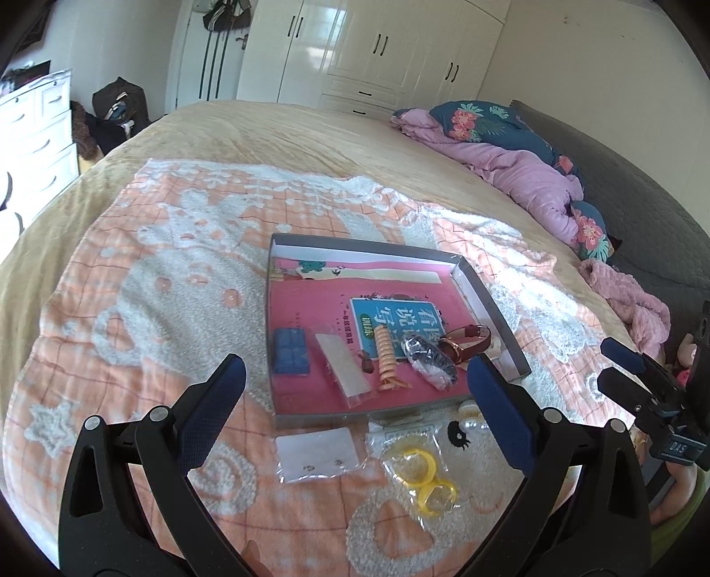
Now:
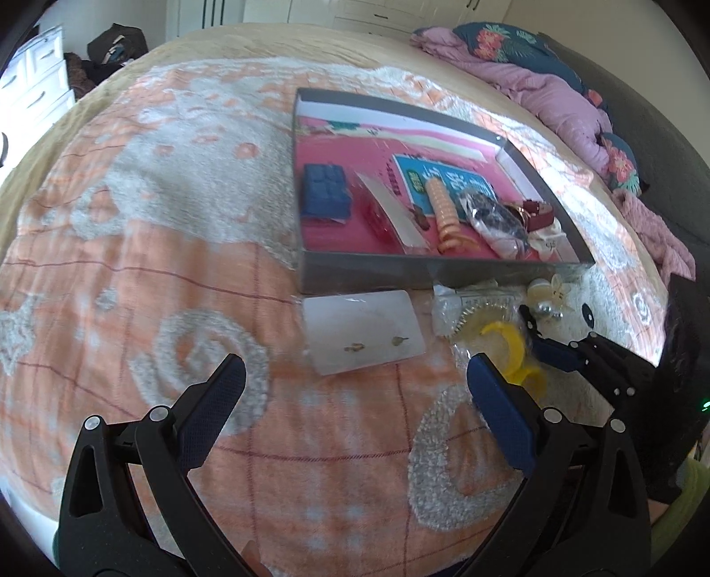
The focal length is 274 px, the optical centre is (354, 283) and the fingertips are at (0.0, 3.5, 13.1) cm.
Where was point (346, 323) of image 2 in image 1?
[304, 453]
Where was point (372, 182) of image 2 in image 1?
[327, 339]
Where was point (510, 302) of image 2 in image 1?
[429, 430]
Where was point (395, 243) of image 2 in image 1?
[341, 396]
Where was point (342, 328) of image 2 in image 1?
[302, 455]
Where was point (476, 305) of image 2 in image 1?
[398, 437]
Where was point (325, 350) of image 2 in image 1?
[291, 469]
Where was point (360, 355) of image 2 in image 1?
[313, 472]
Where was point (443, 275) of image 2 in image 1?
[376, 414]
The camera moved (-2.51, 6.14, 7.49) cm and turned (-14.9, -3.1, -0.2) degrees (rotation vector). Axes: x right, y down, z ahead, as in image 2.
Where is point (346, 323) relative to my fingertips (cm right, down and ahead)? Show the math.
Match in image 1: (304, 453)
Lens distortion: too large to triangulate
Depth by eye ≈ 13.7 cm
Right of the camera = (x − centre x) × depth / focal length = (346 − 354) × 13.7 / 274 = -0.4 cm
Down from the camera = (y − centre y) × depth / focal length = (323 − 283) × 13.7 / 274 = 2.0 cm
Offset = (right, down, depth) − fingertips = (-0.4, 2.0, 13.7) − (0.0, 3.5, 13.1) = (-0.4, -1.5, 0.6) cm
Is that point where the fingertips would close? maybe
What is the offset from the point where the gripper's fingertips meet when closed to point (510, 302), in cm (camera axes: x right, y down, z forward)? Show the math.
Match in image 1: (429, 430)
Lens distortion: too large to triangulate
Depth by eye ≈ 16.4 cm
Right of the camera ≈ 10.5 cm
Down from the camera ≈ 1.3 cm
Offset = (right, down, depth) − fingertips = (10.5, 1.3, 16.4) − (0.0, 3.5, 13.1) = (10.5, -2.2, 3.3) cm
Is that point where the fingertips would close? no
